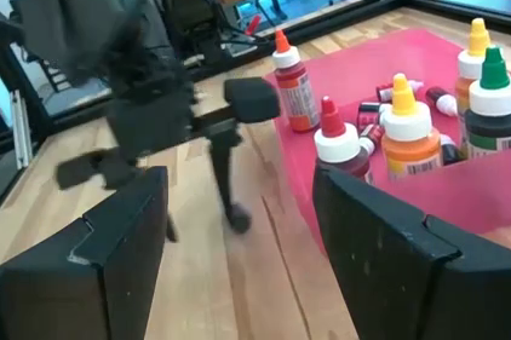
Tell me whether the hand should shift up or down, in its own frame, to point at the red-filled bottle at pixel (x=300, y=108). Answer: down
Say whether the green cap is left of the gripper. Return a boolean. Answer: false
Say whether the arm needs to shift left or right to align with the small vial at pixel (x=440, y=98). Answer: right
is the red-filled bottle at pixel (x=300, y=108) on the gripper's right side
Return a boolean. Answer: true
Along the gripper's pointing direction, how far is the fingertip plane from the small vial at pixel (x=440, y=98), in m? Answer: 0.278 m
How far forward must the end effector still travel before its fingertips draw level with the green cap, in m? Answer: 0.130 m
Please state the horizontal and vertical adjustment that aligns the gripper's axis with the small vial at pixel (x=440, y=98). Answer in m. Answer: right 0.215 m and down 0.058 m
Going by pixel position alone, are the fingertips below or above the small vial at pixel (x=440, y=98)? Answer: below
